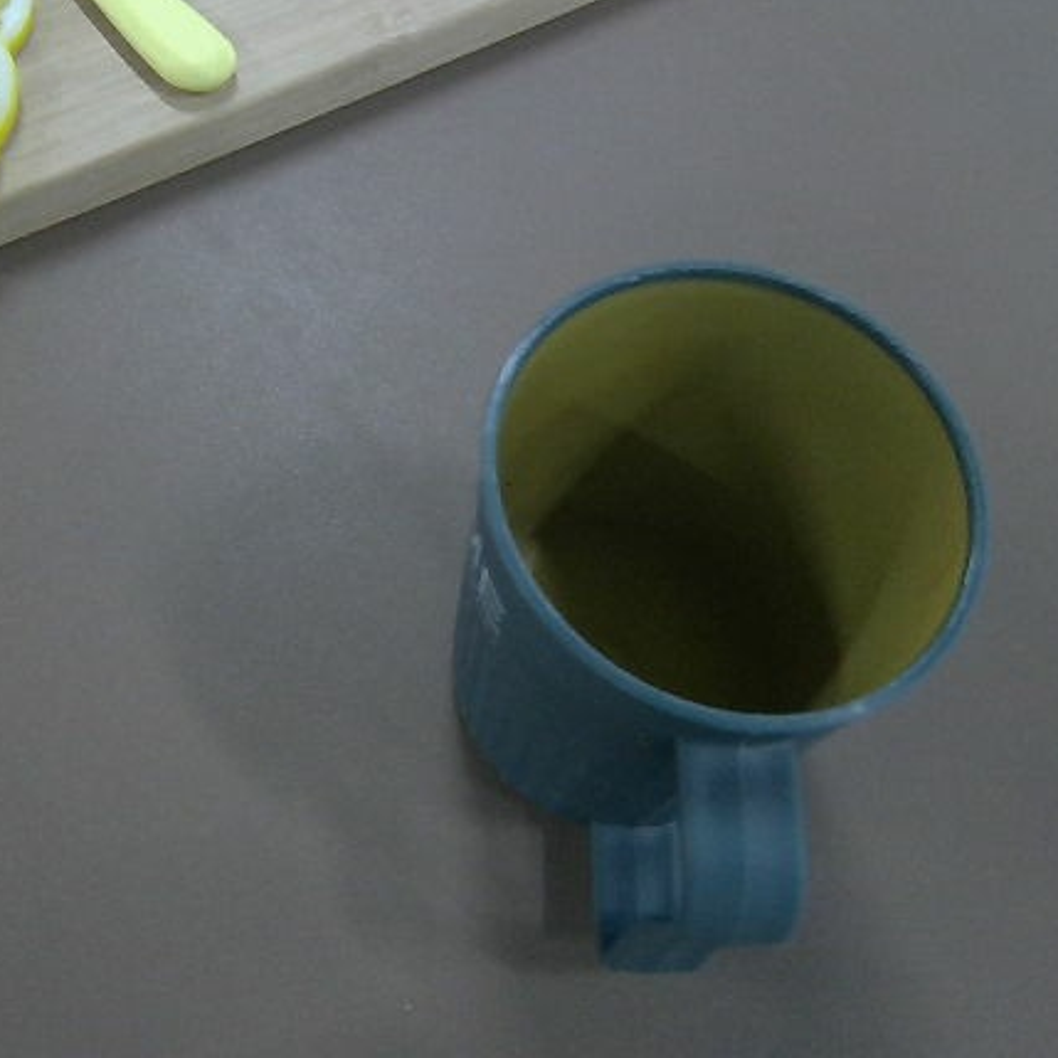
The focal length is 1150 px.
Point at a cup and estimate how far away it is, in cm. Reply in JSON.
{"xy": [728, 541], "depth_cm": 26.1}
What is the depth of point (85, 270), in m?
0.301
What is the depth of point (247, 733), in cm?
24.8
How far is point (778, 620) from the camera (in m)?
0.255
